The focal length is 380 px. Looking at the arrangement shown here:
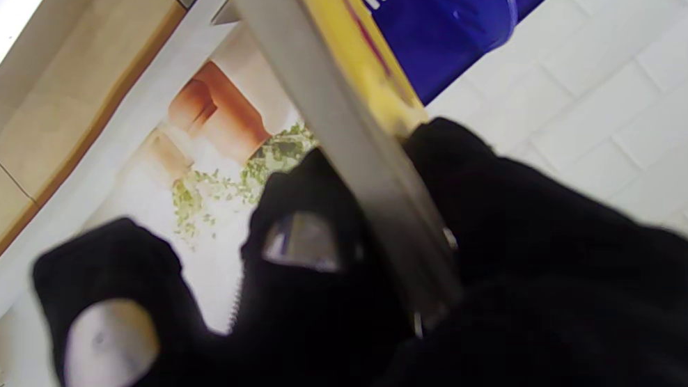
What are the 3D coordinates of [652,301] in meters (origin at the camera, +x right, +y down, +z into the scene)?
(0.042, 0.015, 0.058)

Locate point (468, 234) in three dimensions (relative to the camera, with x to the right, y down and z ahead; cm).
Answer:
(2.3, 0.7, 7.4)

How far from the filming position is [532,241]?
0.068 m

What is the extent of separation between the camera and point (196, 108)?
44.4 cm

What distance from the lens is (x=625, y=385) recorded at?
5.0 cm

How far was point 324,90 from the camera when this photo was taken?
72mm

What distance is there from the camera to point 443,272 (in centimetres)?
8.0

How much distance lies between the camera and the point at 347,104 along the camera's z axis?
2.85 inches

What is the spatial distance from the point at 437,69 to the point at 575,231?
174 mm

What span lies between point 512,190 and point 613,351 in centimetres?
3.0

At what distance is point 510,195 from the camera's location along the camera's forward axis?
0.240ft

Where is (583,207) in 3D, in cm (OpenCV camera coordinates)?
(4.0, 0.2, 7.0)

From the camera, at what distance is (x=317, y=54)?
7.0cm

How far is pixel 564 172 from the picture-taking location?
41.9 centimetres
